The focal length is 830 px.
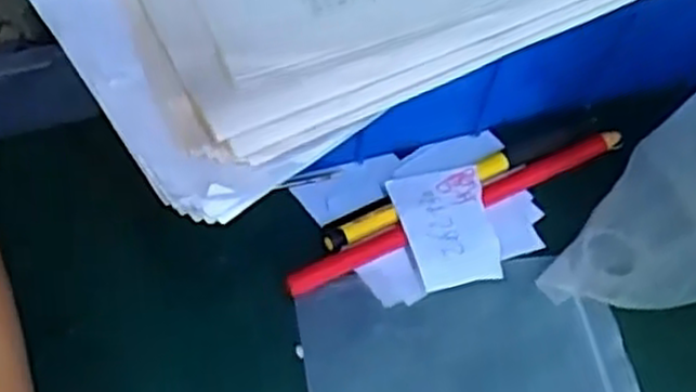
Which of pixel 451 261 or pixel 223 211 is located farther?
pixel 451 261

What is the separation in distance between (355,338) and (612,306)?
0.10 metres

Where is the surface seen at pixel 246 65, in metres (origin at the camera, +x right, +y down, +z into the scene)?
(-0.031, -0.040, 0.253)

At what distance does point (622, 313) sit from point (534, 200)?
5.9cm

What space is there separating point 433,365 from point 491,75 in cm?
11.6

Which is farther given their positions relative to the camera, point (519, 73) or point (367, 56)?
point (519, 73)

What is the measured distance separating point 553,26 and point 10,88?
0.21 meters

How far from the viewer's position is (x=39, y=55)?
324mm

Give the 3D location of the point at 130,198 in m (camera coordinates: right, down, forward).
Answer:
(-0.092, 0.001, 0.344)

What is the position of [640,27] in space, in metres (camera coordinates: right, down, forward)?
(0.116, -0.067, 0.340)

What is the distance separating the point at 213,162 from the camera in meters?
0.25

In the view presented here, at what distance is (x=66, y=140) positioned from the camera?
1.200 ft

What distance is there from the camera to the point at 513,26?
0.847 feet

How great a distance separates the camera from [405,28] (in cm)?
25.7

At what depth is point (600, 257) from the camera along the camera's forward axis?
34.4cm

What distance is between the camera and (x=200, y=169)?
0.24 meters

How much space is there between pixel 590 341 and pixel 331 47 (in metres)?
0.16

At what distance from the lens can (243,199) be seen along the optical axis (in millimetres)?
240

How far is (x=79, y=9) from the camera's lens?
0.28m

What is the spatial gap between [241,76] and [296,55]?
0.059 ft

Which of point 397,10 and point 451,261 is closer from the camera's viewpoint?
point 397,10
